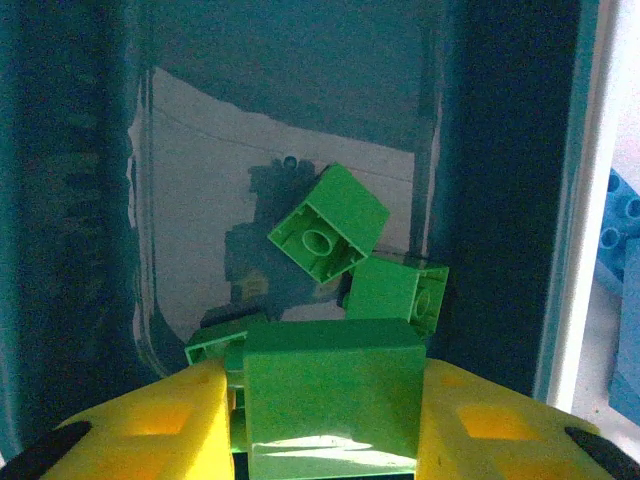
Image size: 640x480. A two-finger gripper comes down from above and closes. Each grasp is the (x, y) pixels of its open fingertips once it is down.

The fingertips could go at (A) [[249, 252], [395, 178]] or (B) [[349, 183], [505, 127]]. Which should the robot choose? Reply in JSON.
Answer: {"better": "A", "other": "finger_hits_object"}

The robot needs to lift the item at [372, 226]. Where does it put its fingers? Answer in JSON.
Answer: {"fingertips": [[308, 298], [343, 144]]}

